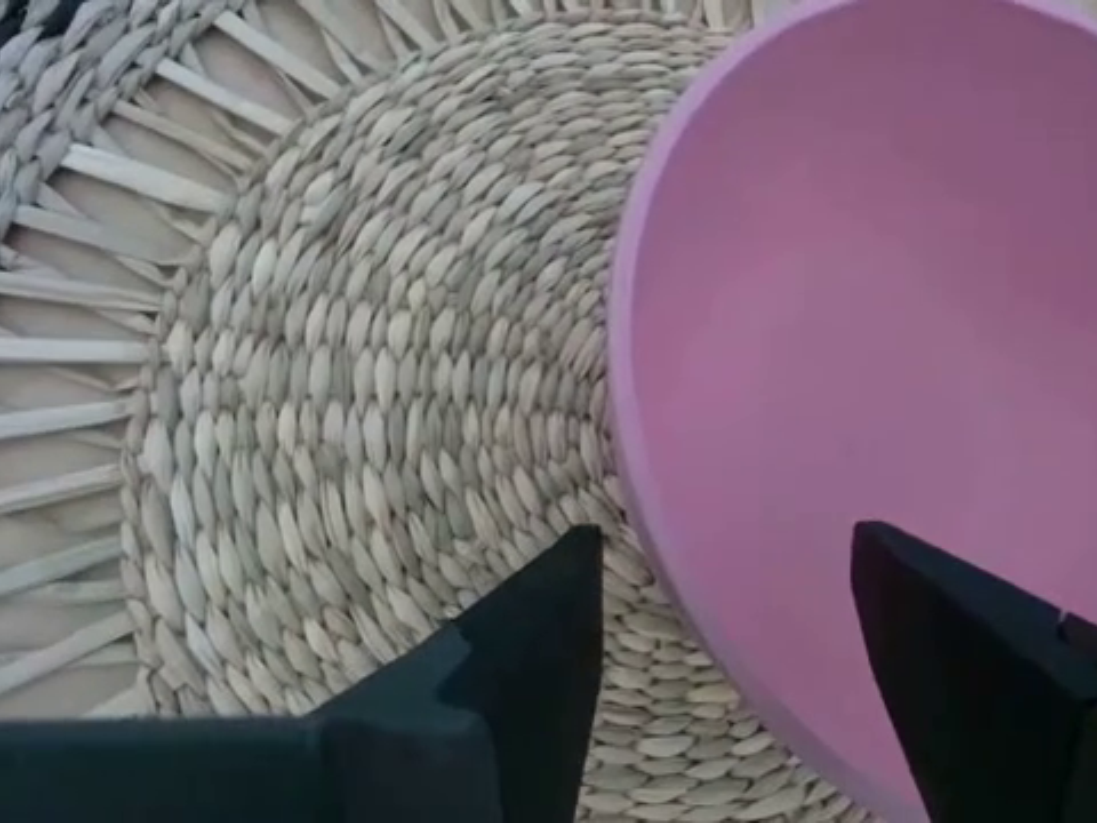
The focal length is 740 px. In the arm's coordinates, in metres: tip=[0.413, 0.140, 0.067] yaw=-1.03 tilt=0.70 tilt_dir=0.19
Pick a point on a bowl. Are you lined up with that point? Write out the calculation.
Bowl: at (981, 328)
Going straight down, the gripper lands at: (625, 581)
Gap right in the image ≈ 0.078 m
Gap up in the image ≈ 0.058 m
Image right, in the arm's axes = (cos(yaw), sin(yaw)) = (cos(-1.03), sin(-1.03)) = (0.515, -0.857)
Image up, in the arm's axes = (-sin(yaw), cos(yaw)) = (0.857, 0.515)
Move = gap right × image right + gap up × image up = 0.078 × (0.515, -0.857) + 0.058 × (0.857, 0.515) = (0.090, -0.037) m
Goal = tip + move = (0.413, 0.140) + (0.090, -0.037) = (0.503, 0.103) m
Distance to move = √(0.090² + (-0.037)²) = 0.097 m
Lined up (within 0.02 m)? 0.097 ≥ 0.02, so no
